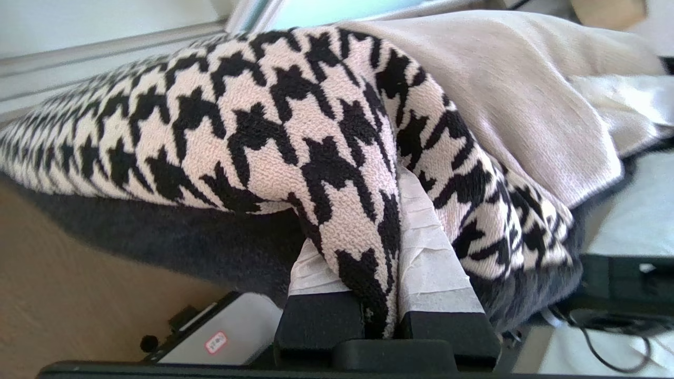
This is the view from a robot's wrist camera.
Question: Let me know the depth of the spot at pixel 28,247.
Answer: 622 mm

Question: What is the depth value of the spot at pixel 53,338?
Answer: 607 mm

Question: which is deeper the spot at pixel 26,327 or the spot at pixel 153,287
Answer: the spot at pixel 153,287

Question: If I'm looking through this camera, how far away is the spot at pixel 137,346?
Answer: 672 mm

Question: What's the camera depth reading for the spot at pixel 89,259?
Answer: 669 mm

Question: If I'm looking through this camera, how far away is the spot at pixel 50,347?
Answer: 601 mm

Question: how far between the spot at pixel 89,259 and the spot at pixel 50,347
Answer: 157 mm

